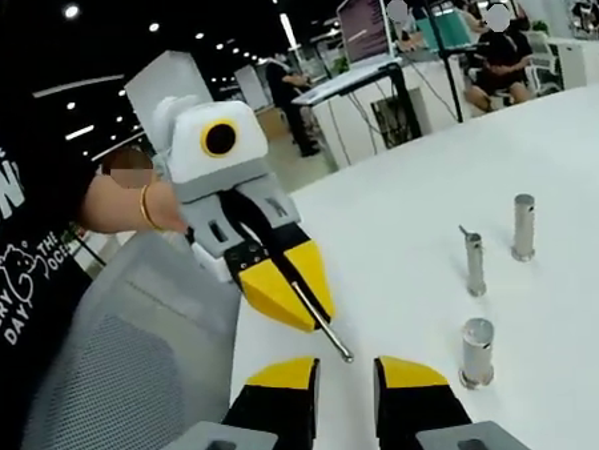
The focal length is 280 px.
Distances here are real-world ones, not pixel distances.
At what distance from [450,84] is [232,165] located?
186.4cm

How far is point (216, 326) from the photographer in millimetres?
363

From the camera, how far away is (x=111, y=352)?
225mm

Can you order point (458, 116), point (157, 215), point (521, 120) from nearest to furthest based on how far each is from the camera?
point (157, 215) → point (521, 120) → point (458, 116)

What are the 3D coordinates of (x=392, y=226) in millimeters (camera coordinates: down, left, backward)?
(2, -119, -351)

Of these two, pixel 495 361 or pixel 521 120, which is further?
pixel 521 120

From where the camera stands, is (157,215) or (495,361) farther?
(157,215)

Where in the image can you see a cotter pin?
[326,329]

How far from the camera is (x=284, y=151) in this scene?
4520mm

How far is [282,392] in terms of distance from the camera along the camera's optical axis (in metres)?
0.081

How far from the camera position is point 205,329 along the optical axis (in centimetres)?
35.1

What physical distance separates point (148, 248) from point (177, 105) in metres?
0.230

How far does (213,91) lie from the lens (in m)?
4.712

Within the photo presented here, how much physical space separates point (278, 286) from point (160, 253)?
0.291 m

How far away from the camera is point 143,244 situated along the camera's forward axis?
1.152 ft

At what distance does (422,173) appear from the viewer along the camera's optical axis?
429 mm

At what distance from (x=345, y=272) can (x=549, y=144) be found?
16.34 inches

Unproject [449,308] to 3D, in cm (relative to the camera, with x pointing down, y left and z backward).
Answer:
(7.3, -13.0, -21.5)
